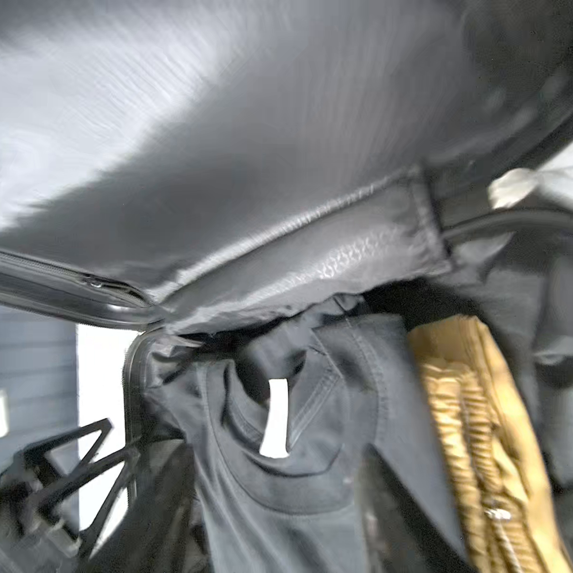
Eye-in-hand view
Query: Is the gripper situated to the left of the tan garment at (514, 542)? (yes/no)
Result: yes
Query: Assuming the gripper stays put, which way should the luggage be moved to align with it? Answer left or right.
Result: right
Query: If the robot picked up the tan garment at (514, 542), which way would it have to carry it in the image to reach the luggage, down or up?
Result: up
